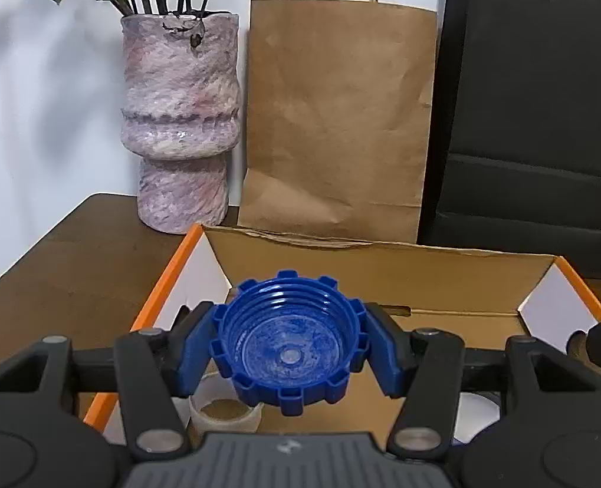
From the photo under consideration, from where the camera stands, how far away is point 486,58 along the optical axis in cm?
36.9

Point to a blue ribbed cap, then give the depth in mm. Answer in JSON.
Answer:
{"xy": [289, 345], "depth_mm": 145}

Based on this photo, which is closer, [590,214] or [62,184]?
[590,214]

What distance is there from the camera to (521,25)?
351 millimetres

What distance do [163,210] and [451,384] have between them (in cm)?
43.4

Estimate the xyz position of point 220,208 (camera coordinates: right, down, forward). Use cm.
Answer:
(-9.3, -4.1, 50.3)

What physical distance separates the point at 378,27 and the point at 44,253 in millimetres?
431

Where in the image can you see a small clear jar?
(227, 411)

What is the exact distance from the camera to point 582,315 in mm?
301

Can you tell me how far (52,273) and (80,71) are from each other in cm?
29.3

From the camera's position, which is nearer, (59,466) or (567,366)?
(59,466)

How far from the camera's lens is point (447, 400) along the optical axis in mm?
75

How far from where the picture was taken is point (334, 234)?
0.490 meters

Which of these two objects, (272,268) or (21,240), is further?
(21,240)

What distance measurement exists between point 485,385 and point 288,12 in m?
0.435

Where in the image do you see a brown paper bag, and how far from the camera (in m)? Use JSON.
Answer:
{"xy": [335, 118], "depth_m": 0.452}

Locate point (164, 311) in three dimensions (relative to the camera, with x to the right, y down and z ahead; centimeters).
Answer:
(-8.7, 4.5, 27.3)

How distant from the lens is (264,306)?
0.151 meters

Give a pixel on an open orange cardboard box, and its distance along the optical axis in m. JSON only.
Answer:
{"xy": [176, 277], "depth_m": 0.300}

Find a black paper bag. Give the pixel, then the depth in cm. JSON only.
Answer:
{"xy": [547, 118], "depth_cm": 38.7}

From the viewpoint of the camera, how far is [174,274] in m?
0.297

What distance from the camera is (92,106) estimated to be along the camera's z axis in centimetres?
53.5
